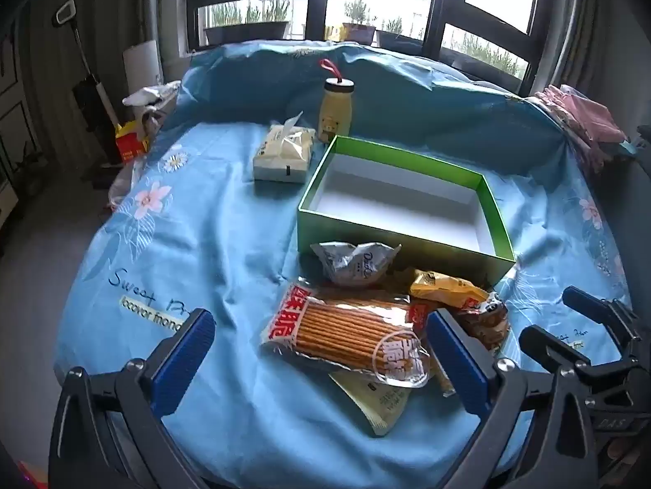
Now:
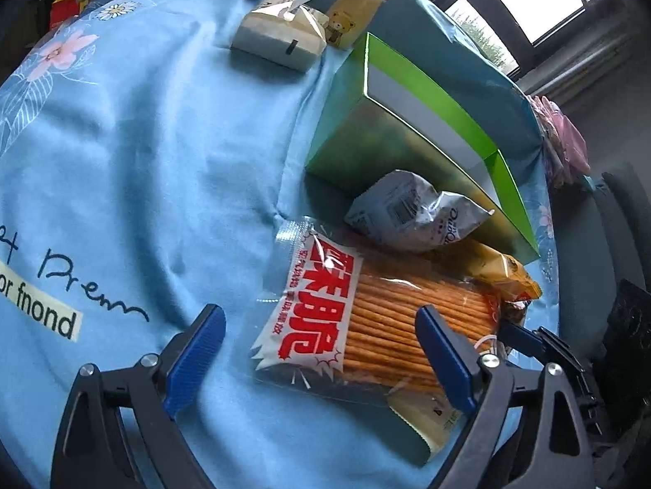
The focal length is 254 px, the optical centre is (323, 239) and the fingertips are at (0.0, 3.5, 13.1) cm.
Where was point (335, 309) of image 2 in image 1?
[295, 316]
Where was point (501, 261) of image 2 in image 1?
[419, 278]
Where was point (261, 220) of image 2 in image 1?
[272, 281]
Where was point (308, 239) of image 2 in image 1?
[292, 287]
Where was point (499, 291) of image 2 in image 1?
[430, 301]
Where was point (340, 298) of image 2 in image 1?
[298, 311]
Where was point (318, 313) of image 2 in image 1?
[287, 318]
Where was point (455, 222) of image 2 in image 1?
[371, 261]
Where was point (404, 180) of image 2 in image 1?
[319, 247]
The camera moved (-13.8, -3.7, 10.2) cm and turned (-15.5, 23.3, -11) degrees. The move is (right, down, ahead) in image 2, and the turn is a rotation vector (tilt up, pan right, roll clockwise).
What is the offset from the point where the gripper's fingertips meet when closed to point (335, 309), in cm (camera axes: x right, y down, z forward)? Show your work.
Match in image 1: (295, 316)
Lens distortion: small
Corrected for the turn = (295, 316) rotated by (15.5, -23.3, 11) degrees = (173, 232)
Disparity in x = 173 - 335 = -162 px
Pixels from centre = 173 - 323 = -150 px
Depth = (focal length · move right - pixels from centre · move ahead) / disparity = (254 · (-13.8) - (-150) · 10.2) / (-162) = (-3505.2 - (-1530)) / (-162) = -1975.2 / (-162) = 12.2 cm
Right of the camera = (x - centre x) · depth / focal length = (335 - 323) · 12.2 / 254 = 0.6 cm
Down from the camera = (y - centre y) · depth / focal length = (309 - 239) · 12.2 / 254 = 3.4 cm
Offset = (right, down, depth) - fingertips = (0.6, 3.4, 12.2) - (0.0, 3.5, 13.1) = (0.6, -0.1, -0.9) cm
Would the fingertips close on that exact spot? yes
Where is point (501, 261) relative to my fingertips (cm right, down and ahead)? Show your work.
Match in image 1: (419, 278)
Lens distortion: too large to triangulate
Depth by eye ≈ 15.0 cm
Right of the camera ≈ 12.8 cm
Down from the camera ≈ 1.6 cm
Offset = (right, down, depth) - fingertips = (12.8, 1.6, 15.0) - (0.0, 3.5, 13.1) = (12.8, -1.9, 1.9) cm
Would the fingertips close on that exact spot? no
